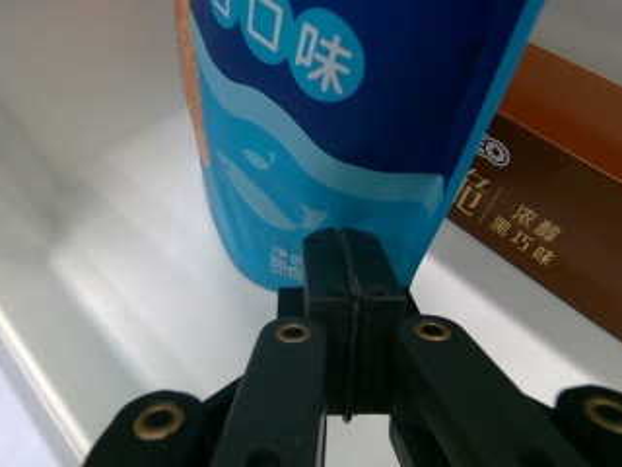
Operator: what is distance of pixel <471, 353> to the camera
[A] 64 mm
[B] 27 mm
[C] 41 mm
Robot: A
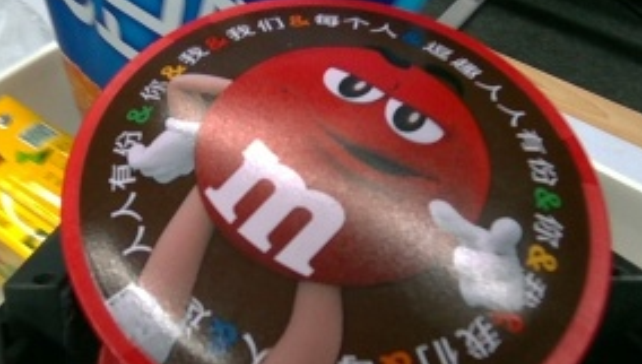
Operator: what is distance of pixel <306, 71> to the camera
[A] 172 mm
[B] 360 mm
[C] 82 mm
[D] 39 mm
Robot: C
